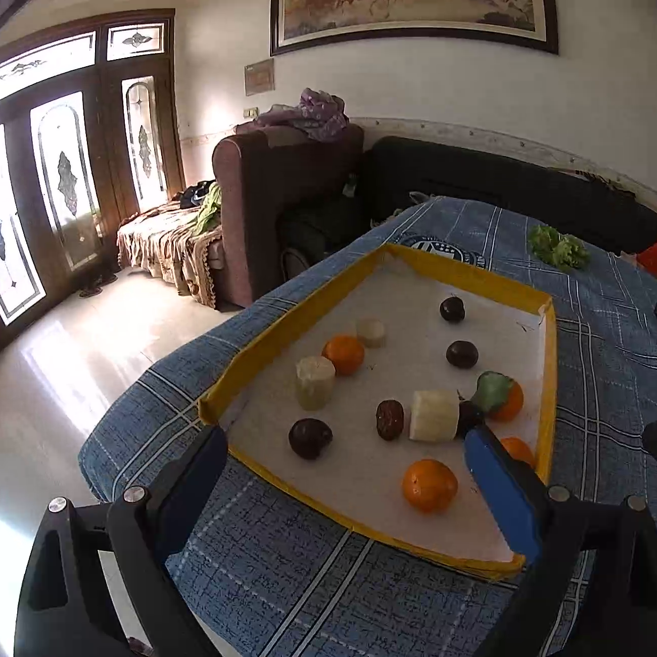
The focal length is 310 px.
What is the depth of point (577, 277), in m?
0.426
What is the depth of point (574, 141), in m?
1.045
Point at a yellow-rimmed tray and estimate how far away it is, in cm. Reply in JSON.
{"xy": [548, 354], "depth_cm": 24.9}
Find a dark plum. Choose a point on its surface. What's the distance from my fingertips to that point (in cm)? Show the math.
Where the fingertips would meet: pixel (346, 420), depth: about 13.1 cm
Dark plum: pixel (309, 437), depth: about 19.1 cm
Forward = object depth - fingertip depth = 19.1 - 13.1 = 6.0 cm
Right of the fingertips: about -2.4 cm
Down from the fingertips: about 2.8 cm
Straight-line distance = sqrt(forward^2 + right^2 + down^2) = sqrt(6.0^2 + (-2.4)^2 + 2.8^2) = 7.0 cm
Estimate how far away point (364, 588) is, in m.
0.130
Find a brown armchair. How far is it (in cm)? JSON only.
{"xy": [273, 202], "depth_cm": 127.0}
